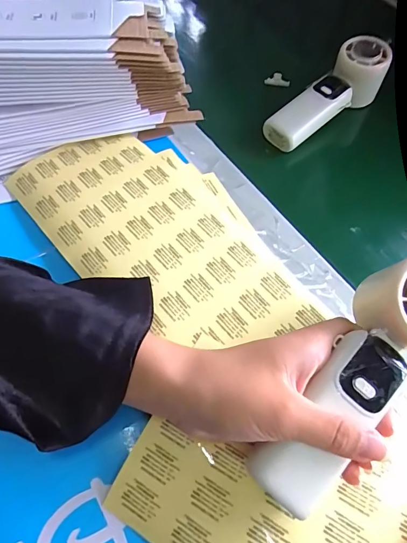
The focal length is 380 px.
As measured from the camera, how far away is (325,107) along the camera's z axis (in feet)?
1.364

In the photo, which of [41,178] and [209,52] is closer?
[41,178]

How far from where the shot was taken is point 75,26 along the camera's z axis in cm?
31.3

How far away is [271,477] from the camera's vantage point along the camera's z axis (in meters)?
0.203

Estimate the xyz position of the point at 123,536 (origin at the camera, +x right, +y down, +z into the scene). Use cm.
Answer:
(-4.7, 15.7, 22.8)

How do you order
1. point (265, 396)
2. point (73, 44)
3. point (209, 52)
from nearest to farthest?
point (265, 396) → point (73, 44) → point (209, 52)

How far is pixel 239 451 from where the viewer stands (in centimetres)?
23.7

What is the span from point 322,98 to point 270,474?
37.4 cm

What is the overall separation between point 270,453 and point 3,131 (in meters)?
0.332

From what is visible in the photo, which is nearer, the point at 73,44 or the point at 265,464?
the point at 265,464

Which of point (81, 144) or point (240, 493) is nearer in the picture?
point (240, 493)

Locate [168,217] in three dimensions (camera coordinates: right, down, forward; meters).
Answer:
(-0.029, -0.045, 0.325)

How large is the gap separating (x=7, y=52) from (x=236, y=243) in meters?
0.231

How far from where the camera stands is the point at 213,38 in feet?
2.937

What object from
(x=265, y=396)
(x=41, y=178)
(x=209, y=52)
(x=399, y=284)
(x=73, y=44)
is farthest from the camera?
(x=209, y=52)

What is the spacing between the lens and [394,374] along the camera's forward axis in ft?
0.702

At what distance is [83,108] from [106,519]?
12.61 inches

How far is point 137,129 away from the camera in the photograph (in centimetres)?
37.8

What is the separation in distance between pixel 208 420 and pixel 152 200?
0.197 metres

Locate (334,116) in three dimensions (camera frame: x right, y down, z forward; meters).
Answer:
(0.146, -0.173, 0.429)

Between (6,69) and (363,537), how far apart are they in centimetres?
40.5

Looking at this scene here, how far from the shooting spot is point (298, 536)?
0.215 metres

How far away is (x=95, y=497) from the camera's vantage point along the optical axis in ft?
0.782
